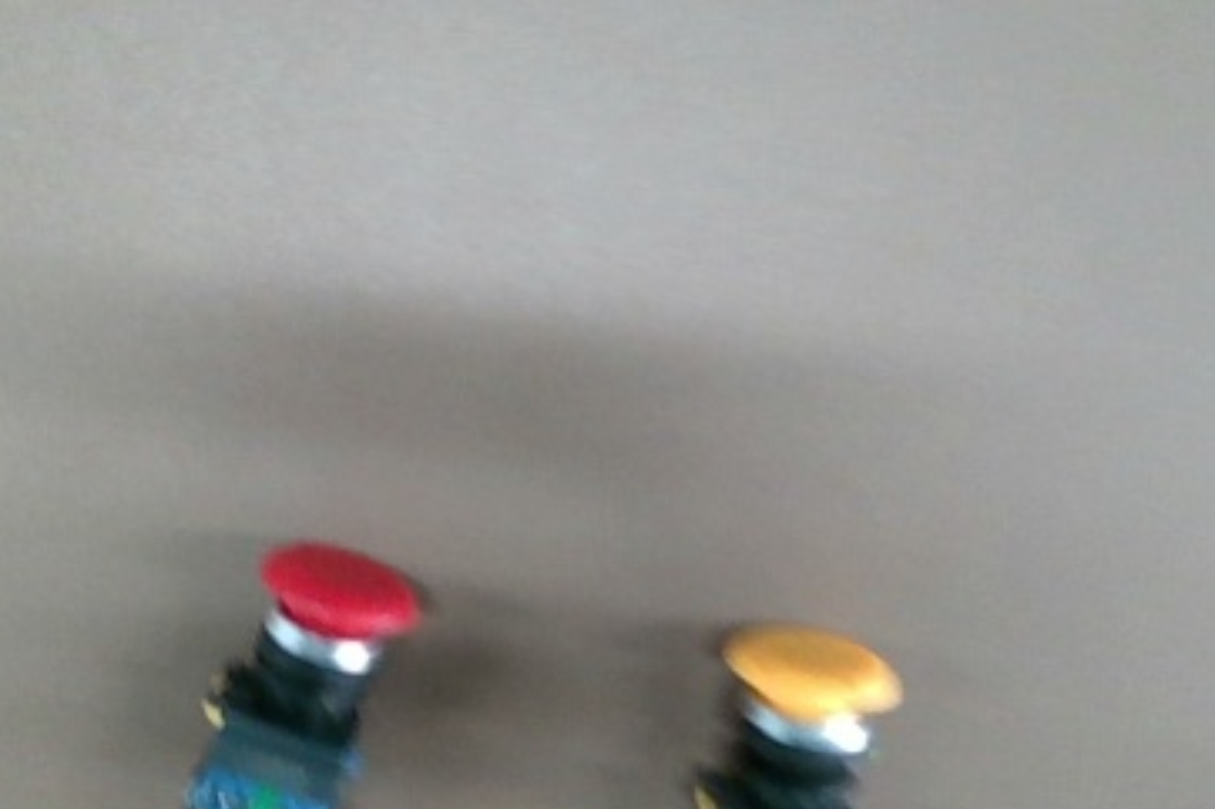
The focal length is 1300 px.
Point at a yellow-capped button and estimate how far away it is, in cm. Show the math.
Location: (817, 679)
Endpoints: (723, 648), (895, 705)
Span in the image = √((895 - 723)² + (705 - 648)²) = 181 px
True span ≈ 4.3 cm
Distance = focal length · true span / span in the image = 1300 · 4.3 / 181 = 30.9 cm
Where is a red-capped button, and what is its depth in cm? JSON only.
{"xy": [337, 595], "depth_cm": 30.5}
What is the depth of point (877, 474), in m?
0.328
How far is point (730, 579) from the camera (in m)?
0.332
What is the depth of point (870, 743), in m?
0.338
